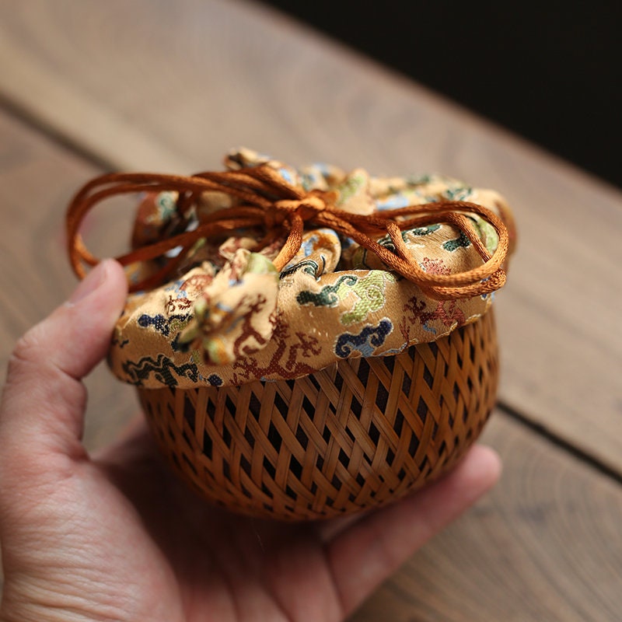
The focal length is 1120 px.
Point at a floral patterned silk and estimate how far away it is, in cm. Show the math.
Position in the image: (298, 298)
Edge pixels: (115, 336), (510, 230)
Apparent size = sqrt((510 - 115)^2 + (336 - 230)^2) = 409 px
Real size ≈ 10.6 cm
Depth = focal length * real size / apparent size = 1120 * 10.6 / 409 = 29.0 cm
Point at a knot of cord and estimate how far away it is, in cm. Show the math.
Position in the image: (288, 225)
Edge pixels: (70, 203), (508, 246)
Apparent size = sqrt((508 - 70)^2 + (246 - 203)^2) = 440 px
Real size ≈ 12.3 cm
Depth = focal length * real size / apparent size = 1120 * 12.3 / 440 = 31.3 cm
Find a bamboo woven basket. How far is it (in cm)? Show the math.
Position in the image: (303, 326)
Edge pixels: (76, 270), (496, 367)
Apparent size = sqrt((496 - 76)^2 + (367 - 270)^2) = 431 px
Real size ≈ 11.5 cm
Depth = focal length * real size / apparent size = 1120 * 11.5 / 431 = 29.9 cm
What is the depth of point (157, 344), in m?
0.295
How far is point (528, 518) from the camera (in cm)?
37.8
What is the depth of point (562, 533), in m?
0.373
